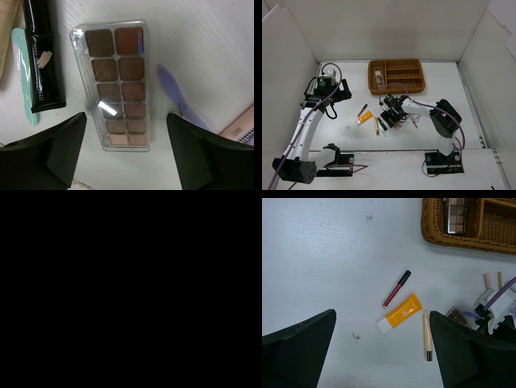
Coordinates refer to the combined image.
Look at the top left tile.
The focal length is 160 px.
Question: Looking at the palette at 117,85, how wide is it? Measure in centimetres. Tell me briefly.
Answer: About 5.5 cm.

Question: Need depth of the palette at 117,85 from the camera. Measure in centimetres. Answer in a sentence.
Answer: The palette at 117,85 sits about 12.7 cm away.

